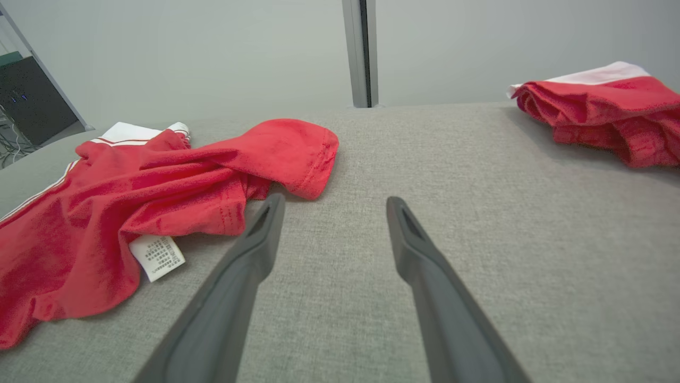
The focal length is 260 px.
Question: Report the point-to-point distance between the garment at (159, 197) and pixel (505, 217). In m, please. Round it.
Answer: roughly 0.23 m

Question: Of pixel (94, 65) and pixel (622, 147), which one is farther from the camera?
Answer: Farther: pixel (94, 65)

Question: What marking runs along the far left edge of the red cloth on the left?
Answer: thin white stripes

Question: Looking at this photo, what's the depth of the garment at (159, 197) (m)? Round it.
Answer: The camera is 0.17 m from the garment at (159, 197).

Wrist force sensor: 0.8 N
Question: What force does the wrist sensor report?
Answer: 0.8 N

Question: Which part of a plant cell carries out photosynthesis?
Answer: the chloroplast

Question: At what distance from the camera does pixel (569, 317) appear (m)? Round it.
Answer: Roughly 0.12 m.

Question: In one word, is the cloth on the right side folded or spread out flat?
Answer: folded

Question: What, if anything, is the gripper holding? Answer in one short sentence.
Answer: The gripper isn't holding anything.

